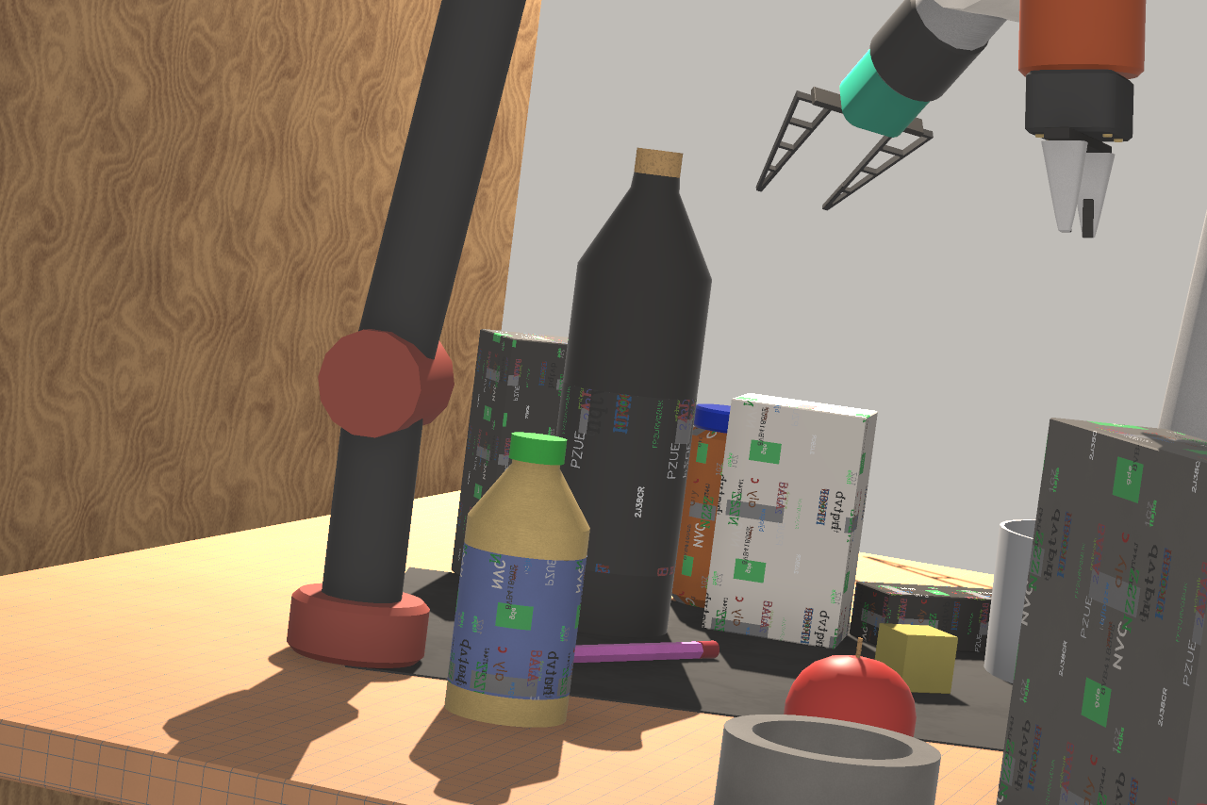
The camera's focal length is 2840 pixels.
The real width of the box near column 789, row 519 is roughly 0.10 m.
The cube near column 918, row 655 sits 1.74 m from the camera.
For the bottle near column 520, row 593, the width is 0.07 m.
